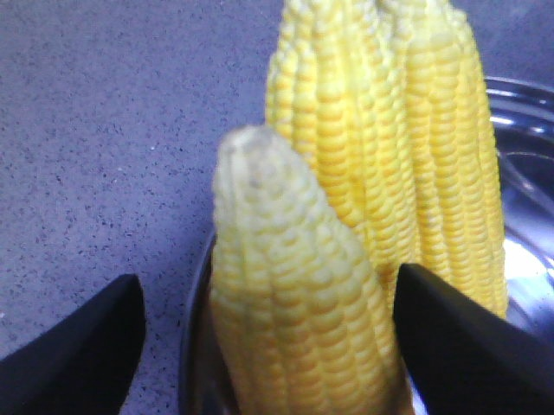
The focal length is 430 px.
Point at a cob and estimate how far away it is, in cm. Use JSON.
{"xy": [303, 322], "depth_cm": 9.1}
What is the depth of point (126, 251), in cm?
28.0
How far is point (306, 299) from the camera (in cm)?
9.0
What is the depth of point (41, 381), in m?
0.07
